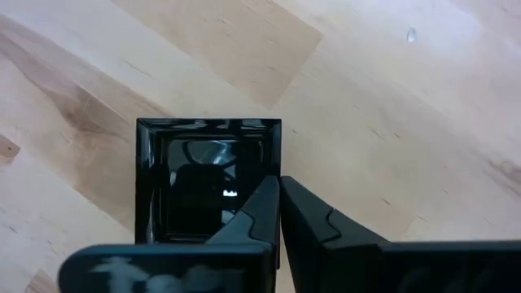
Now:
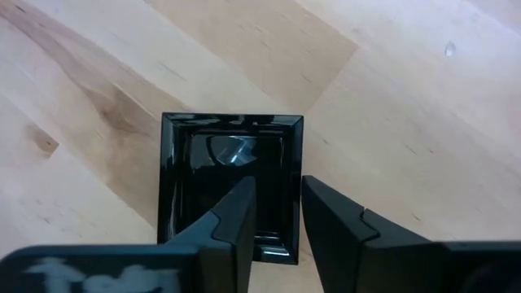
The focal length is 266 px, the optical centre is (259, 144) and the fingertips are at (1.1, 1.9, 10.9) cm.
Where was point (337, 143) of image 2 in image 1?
[306, 133]
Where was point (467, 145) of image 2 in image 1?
[431, 128]
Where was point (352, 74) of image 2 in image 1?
[318, 63]
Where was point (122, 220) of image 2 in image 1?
[95, 225]
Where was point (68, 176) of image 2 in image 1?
[33, 181]
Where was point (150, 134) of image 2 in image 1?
[118, 134]
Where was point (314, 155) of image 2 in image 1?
[287, 149]
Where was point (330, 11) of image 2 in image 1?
[293, 0]
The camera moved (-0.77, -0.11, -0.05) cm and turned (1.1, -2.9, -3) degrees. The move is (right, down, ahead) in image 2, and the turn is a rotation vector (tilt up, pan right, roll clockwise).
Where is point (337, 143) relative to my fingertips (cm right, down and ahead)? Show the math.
In image 1: (306, 133)
Lens distortion: small
With the camera's turn undone = (306, 133) rotated by (-1.1, 2.9, 3) degrees = (320, 141)
Disparity in x = 320 - 337 = -17 px
Pixels from centre = 320 - 259 = 61 px
Depth = (focal length * move right - pixels from centre * move ahead) / disparity = (266 * (-0.77) - 61 * (-0.05)) / (-17) = (-204.82 - (-3.05)) / (-17) = -201.77 / (-17) = 11.9 cm
Right of the camera = (x - centre x) * depth / focal length = (337 - 259) * 11.9 / 266 = 3.5 cm
Down from the camera = (y - centre y) * depth / focal length = (143 - 144) * 11.9 / 266 = 0.0 cm
Offset = (right, down, depth) - fingertips = (3.5, 0.0, 11.9) - (1.1, 1.9, 10.9) = (2.4, -1.9, 1.0) cm
Would the fingertips close on that exact spot? no
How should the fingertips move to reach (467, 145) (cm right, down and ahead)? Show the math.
In image 1: (431, 128)
Lens distortion: small
With the camera's turn undone = (431, 128) rotated by (-1.1, 2.9, 3) degrees = (451, 142)
Disparity in x = 451 - 467 = -16 px
Pixels from centre = 451 - 259 = 192 px
Depth = (focal length * move right - pixels from centre * move ahead) / disparity = (266 * (-0.77) - 192 * (-0.05)) / (-16) = (-204.82 - (-9.6)) / (-16) = -195.22 / (-16) = 12.2 cm
Right of the camera: about 9.7 cm
Down from the camera: about 0.0 cm
Offset = (right, down, depth) - fingertips = (9.7, 0.0, 12.2) - (1.1, 1.9, 10.9) = (8.6, -1.9, 1.3) cm
Would the fingertips close on that exact spot? no
